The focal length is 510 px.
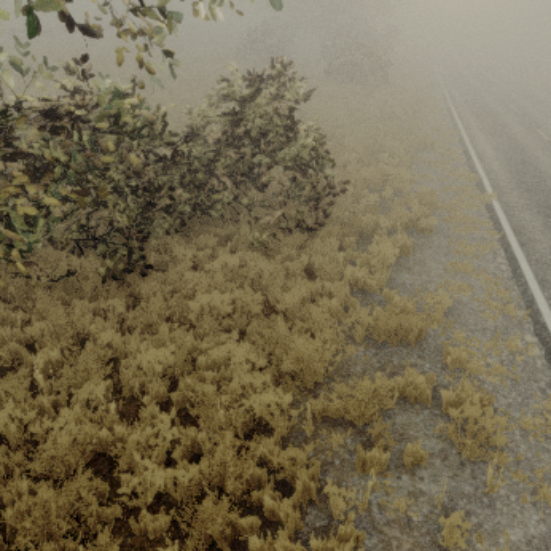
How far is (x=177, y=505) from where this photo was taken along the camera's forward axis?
19.3 ft

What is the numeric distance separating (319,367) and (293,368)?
1.21 ft

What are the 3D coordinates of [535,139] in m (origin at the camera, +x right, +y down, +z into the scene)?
(11.36, -6.00, 21.15)

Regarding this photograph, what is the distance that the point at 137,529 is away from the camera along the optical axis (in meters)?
5.55

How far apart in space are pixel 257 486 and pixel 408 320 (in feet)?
11.0

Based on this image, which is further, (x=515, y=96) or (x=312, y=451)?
(x=515, y=96)

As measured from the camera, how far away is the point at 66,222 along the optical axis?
10596 millimetres

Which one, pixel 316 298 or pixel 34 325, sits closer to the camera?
pixel 34 325

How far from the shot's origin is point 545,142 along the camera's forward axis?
2072 centimetres

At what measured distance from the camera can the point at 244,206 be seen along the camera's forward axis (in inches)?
463

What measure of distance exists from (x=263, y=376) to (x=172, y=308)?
105 inches

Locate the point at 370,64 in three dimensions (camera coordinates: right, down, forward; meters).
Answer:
(6.08, -13.59, 30.86)

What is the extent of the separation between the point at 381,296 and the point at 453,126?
17159 millimetres

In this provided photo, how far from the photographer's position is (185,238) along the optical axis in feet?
33.8

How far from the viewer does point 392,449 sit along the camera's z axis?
21.1 ft

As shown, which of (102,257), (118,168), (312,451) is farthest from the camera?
(102,257)

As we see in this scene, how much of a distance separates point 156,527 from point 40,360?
260 centimetres

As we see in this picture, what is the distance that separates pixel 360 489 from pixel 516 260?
734cm

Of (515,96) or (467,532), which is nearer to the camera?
(467,532)

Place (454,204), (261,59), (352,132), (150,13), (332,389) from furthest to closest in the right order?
(261,59)
(352,132)
(454,204)
(332,389)
(150,13)

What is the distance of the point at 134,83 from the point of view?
854 centimetres

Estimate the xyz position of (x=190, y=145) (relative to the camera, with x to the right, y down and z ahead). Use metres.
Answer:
(-1.71, -2.67, 10.11)

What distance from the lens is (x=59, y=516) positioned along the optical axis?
5344 millimetres
